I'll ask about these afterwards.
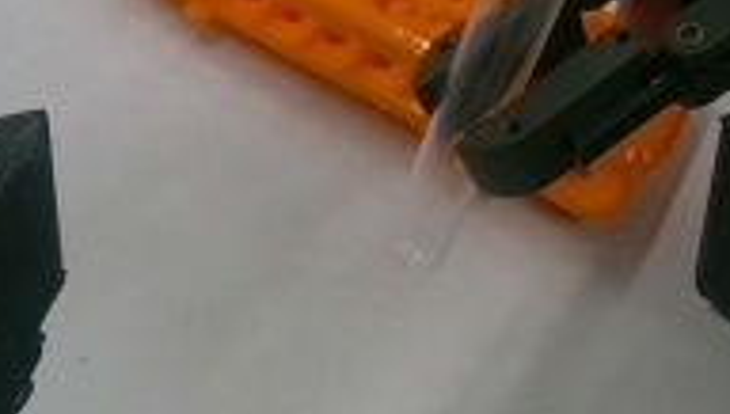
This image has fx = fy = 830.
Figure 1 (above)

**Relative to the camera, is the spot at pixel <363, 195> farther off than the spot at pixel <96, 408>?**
yes

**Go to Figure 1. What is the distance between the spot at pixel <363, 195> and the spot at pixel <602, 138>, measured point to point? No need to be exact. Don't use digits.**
sixteen centimetres

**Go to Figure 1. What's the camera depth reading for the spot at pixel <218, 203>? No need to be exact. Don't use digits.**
thirty centimetres

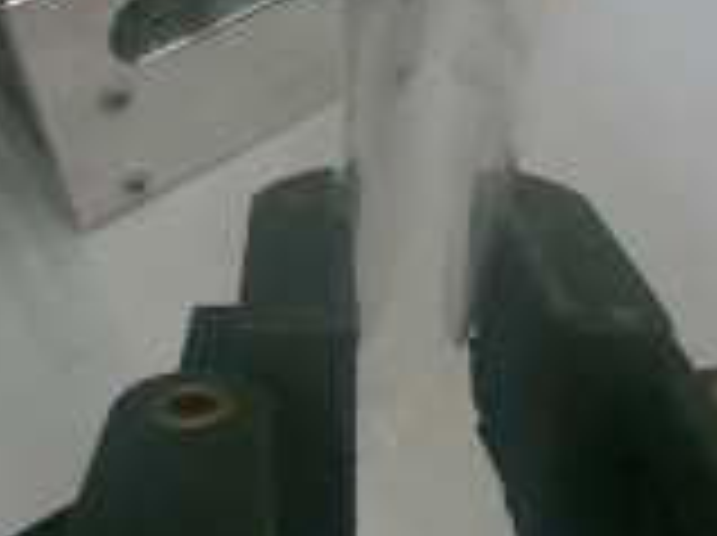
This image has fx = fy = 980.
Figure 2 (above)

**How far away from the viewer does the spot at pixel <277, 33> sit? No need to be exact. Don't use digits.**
twenty-four centimetres

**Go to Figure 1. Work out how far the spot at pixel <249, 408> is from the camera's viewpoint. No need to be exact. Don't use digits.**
twenty-five centimetres

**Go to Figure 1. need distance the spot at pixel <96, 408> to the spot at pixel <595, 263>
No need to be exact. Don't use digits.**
eighteen centimetres

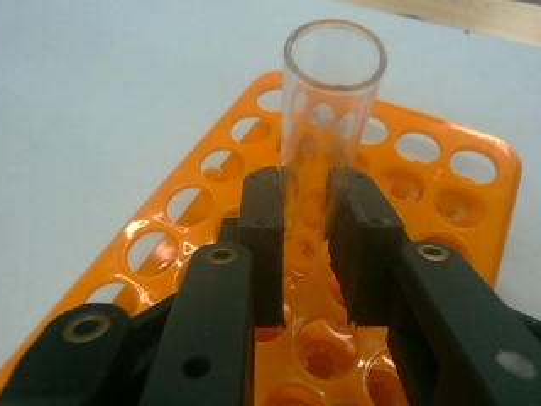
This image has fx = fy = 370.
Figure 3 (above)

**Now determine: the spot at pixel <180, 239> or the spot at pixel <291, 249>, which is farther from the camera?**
the spot at pixel <180, 239>

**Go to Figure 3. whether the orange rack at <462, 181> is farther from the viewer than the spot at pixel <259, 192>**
yes

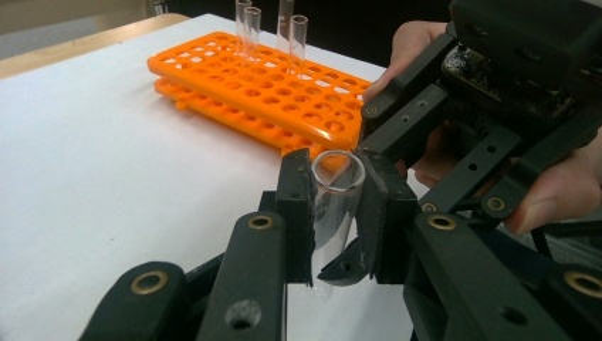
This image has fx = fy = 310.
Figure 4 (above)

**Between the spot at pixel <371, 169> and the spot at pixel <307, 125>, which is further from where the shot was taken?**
the spot at pixel <307, 125>

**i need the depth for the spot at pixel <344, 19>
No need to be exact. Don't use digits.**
one hundred one centimetres

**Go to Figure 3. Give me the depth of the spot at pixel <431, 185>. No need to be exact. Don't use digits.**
fourteen centimetres

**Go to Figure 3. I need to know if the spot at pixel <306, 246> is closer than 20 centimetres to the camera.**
yes

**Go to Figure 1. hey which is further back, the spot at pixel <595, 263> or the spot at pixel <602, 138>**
the spot at pixel <595, 263>

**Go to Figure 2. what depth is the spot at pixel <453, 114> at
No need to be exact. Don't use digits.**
seven centimetres

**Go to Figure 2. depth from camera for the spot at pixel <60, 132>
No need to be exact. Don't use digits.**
twenty-two centimetres

